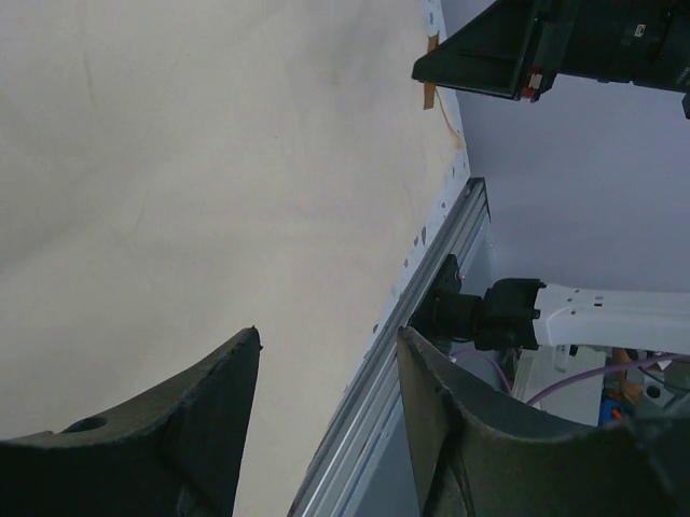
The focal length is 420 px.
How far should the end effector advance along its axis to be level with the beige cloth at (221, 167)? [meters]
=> 0.160 m.
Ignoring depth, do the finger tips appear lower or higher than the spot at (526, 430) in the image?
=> Higher.
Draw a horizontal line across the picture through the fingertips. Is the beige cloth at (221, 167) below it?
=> No.
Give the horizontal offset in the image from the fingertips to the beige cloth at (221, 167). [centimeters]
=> Left 8.0 cm.
